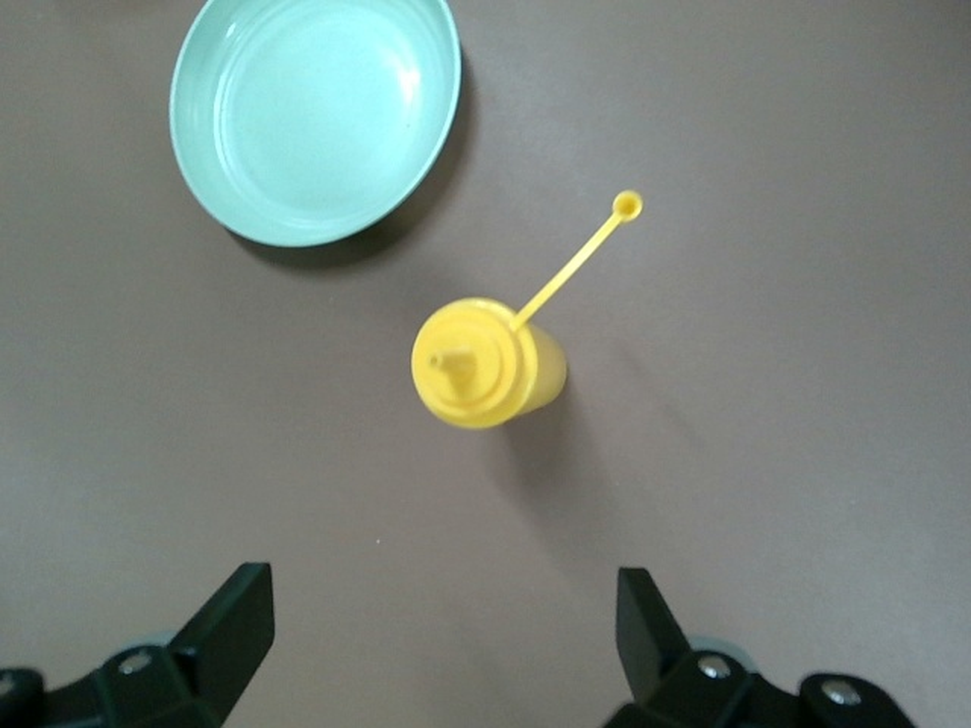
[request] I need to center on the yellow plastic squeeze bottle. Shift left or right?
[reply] Right.
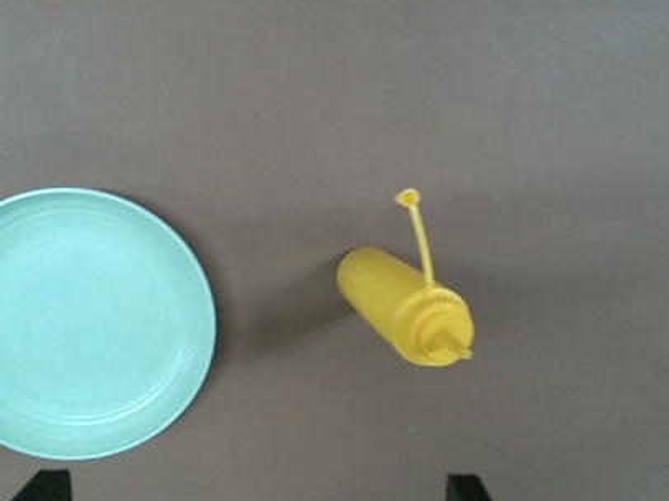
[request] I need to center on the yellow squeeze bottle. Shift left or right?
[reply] Right.
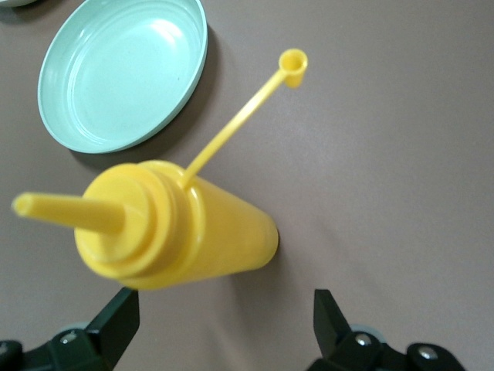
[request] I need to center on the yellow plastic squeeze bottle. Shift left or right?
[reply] Left.
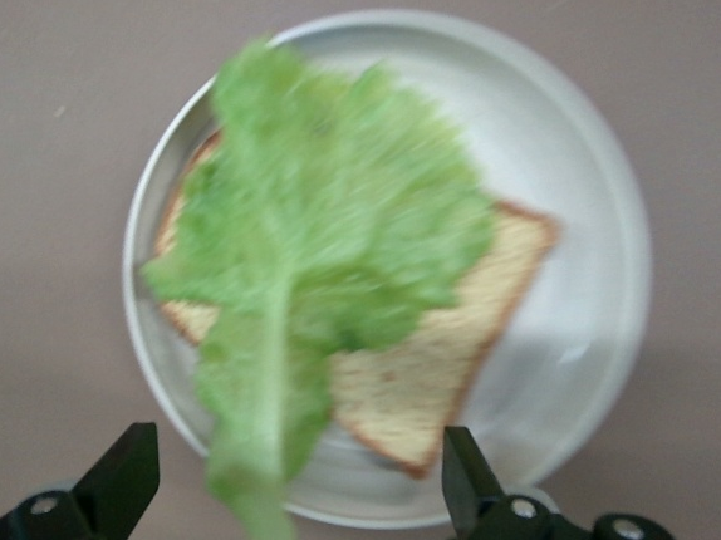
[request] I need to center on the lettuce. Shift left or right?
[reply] Right.
